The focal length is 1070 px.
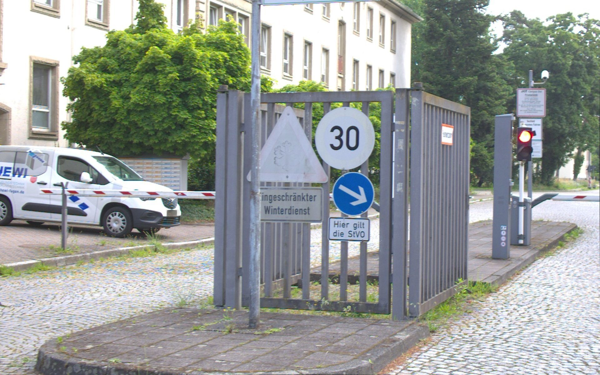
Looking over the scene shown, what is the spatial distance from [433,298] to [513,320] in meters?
1.16

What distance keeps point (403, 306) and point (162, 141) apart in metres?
17.3

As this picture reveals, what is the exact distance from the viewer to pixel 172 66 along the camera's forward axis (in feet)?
85.7

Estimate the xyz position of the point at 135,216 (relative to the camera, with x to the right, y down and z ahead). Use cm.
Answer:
(-335, 67, 2210)

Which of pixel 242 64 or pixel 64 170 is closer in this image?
pixel 64 170

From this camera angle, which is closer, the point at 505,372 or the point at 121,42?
the point at 505,372

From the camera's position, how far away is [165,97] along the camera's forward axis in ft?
85.2

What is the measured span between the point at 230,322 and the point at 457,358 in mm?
2017

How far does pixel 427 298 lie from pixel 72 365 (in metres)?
3.86

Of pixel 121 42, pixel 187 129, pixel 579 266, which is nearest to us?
pixel 579 266

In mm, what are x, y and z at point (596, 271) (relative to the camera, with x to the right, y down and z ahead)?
(4478, 1305, 16046)

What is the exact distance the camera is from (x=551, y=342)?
938 cm

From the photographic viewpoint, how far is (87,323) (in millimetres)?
10399

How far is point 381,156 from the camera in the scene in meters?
10.0

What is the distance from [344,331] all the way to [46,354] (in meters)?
2.56

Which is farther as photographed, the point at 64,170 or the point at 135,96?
the point at 135,96

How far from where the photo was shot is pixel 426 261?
9960 mm

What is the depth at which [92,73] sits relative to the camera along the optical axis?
26.3 m

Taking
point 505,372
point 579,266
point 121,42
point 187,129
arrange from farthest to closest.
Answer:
1. point 121,42
2. point 187,129
3. point 579,266
4. point 505,372

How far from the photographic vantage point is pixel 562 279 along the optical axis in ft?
48.3

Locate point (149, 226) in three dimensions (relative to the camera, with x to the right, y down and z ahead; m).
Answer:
(-3.06, 0.88, 22.11)

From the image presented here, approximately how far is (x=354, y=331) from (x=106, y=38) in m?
24.9

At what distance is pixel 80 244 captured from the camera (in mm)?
19295
